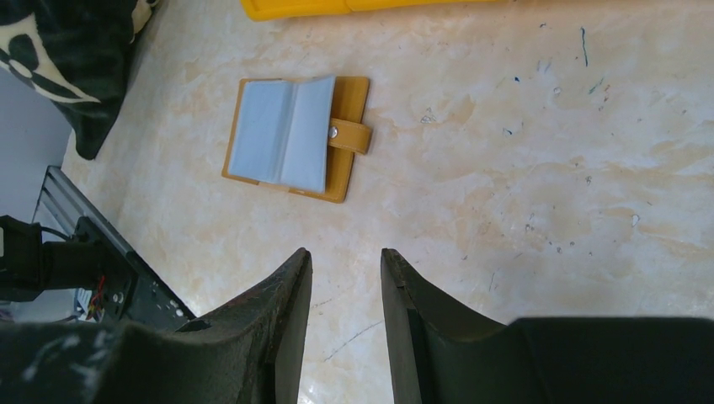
Which sits closer to the camera, point (281, 251) or point (679, 18), in this frame? Answer in a sentence. Pretty sure it's point (679, 18).
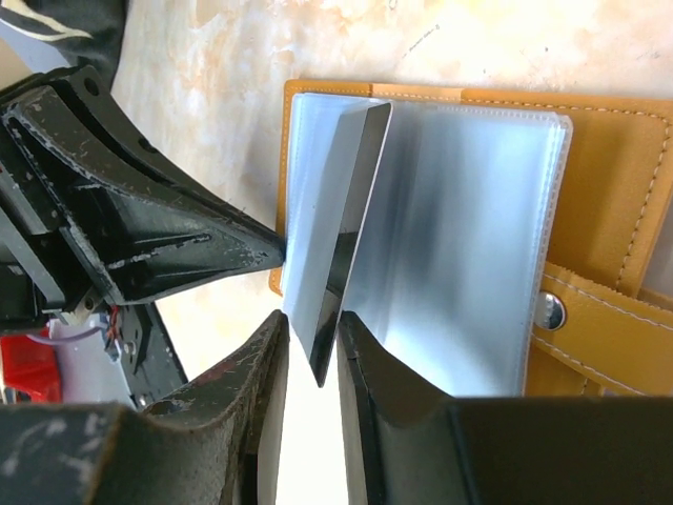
Which sits closer to the camera, point (583, 452) or point (413, 278), in this frame? Answer in a sentence. Pretty sure it's point (583, 452).
